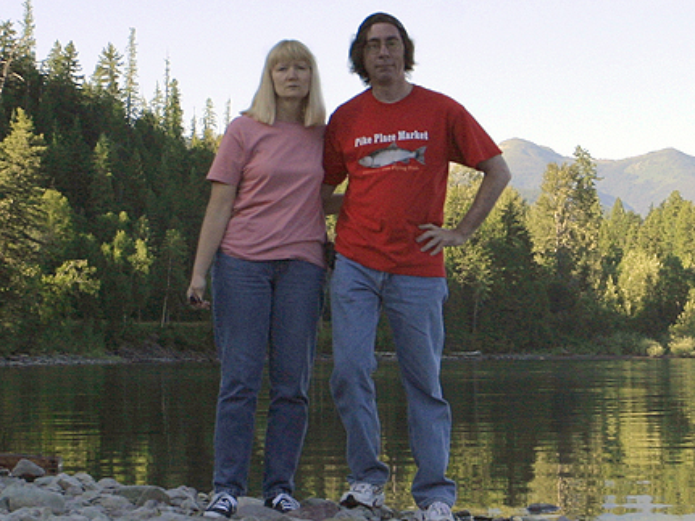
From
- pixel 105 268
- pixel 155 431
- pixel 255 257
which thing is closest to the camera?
pixel 255 257

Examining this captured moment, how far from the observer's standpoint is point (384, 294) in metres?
6.33

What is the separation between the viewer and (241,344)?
6260 mm

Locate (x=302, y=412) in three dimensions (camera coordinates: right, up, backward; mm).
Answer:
(-235, -787, -6494)

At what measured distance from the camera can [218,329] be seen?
6412mm

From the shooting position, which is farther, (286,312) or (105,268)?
(105,268)

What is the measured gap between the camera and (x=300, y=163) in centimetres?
620

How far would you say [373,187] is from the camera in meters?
6.15

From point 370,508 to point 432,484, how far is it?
385 mm

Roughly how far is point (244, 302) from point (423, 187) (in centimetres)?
106

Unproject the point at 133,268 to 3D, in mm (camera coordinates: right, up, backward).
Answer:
(-11900, -444, -68825)

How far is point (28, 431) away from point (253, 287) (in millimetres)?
7701

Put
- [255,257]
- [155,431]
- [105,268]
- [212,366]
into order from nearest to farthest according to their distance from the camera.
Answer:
[255,257] < [155,431] < [212,366] < [105,268]

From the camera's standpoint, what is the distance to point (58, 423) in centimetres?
1441

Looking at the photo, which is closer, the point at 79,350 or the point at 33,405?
the point at 33,405

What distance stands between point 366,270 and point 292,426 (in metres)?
0.91

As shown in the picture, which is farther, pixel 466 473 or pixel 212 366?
pixel 212 366

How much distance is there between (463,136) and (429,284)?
0.78 m

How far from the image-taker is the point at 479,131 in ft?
20.5

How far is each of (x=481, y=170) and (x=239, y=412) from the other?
176 centimetres

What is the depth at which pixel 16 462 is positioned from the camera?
863cm

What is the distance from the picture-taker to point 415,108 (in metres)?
6.24

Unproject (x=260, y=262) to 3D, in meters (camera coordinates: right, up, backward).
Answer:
(-0.43, -0.01, -6.20)
